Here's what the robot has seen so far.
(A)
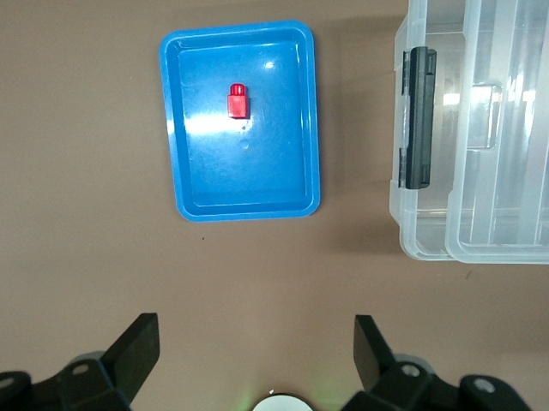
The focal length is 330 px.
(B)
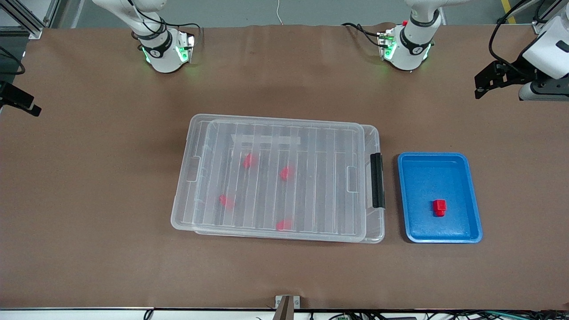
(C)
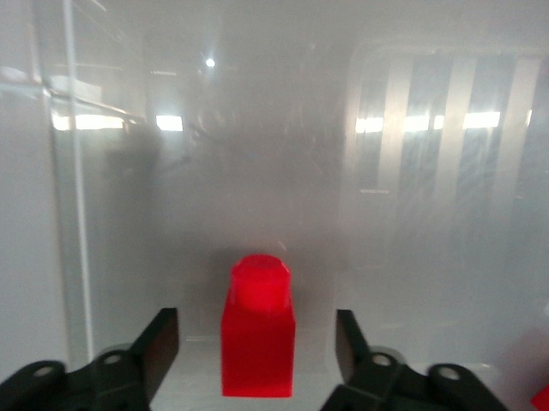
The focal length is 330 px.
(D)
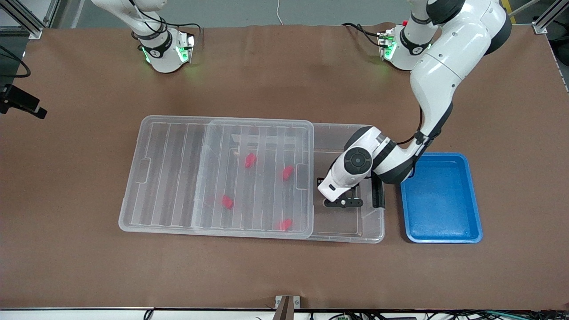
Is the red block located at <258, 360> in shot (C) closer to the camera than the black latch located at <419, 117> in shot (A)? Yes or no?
yes
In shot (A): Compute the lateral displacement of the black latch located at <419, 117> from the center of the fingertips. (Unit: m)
right by 0.191 meters
